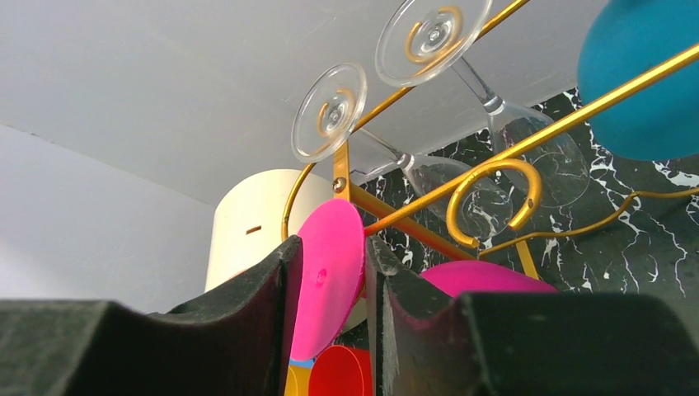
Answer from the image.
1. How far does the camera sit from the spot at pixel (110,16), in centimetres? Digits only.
46.0
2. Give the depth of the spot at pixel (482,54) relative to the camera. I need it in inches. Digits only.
18.4
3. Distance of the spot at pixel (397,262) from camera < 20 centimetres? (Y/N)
Y.
